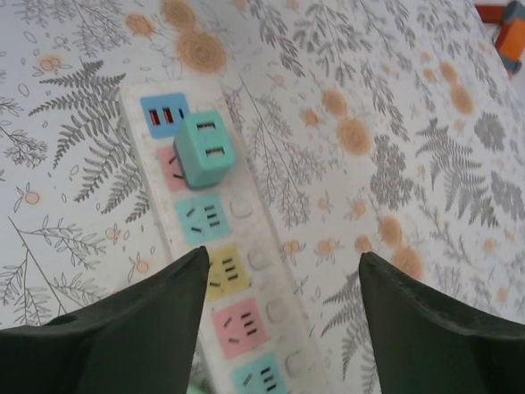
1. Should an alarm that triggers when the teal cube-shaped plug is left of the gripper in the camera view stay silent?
no
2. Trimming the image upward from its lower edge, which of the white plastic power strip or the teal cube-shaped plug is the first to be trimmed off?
the white plastic power strip
